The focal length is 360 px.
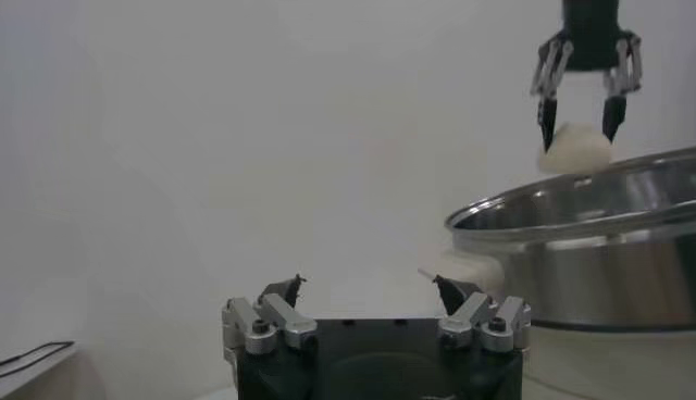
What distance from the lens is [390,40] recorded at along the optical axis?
2.216 feet

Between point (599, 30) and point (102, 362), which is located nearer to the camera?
point (599, 30)

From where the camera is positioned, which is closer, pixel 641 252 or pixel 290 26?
pixel 641 252

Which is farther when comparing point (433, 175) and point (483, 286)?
point (433, 175)

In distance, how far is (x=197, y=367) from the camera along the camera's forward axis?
67.8 cm

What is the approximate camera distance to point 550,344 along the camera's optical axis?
250 mm

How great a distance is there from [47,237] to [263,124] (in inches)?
17.56

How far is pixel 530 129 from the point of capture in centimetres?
69.0

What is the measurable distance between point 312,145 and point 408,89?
21.0 centimetres

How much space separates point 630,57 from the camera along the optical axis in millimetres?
353

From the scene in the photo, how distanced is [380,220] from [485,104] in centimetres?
30.1

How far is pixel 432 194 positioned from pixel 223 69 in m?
0.456

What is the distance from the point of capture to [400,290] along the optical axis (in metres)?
0.694

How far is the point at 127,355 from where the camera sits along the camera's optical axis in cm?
66.9

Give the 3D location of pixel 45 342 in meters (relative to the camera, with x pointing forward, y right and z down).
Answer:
(0.659, -0.566, 0.262)

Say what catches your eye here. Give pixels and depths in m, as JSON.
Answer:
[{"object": "steamer", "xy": [609, 261], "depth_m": 0.214}]

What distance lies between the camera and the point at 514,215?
44.5 centimetres

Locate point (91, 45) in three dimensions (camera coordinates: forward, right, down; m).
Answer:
(0.639, -0.466, -0.282)
